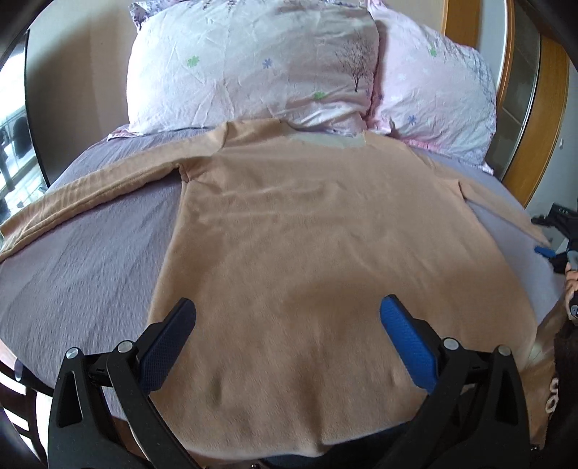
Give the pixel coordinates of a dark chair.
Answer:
(14,426)

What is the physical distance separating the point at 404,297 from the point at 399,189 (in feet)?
0.569

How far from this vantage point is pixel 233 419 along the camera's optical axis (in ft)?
0.277

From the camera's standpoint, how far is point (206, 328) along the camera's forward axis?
121 mm

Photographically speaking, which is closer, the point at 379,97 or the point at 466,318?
the point at 466,318

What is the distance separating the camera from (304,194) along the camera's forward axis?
23.3 centimetres

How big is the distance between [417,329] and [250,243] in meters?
0.136

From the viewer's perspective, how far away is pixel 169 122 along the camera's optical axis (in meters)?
0.342

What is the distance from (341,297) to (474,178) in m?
0.544

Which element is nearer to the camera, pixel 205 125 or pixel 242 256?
pixel 242 256

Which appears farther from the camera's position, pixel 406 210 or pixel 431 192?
pixel 431 192

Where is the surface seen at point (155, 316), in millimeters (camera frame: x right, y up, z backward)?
(-83, -50, -113)

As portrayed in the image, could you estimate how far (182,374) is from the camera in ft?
0.319

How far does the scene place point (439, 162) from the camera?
16.58 inches

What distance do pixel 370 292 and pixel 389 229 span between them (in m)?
0.084

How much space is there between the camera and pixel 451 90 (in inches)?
13.12

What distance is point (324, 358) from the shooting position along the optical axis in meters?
0.117

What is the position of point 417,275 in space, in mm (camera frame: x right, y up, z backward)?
(112, -35, -170)

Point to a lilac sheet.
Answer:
[83,267]
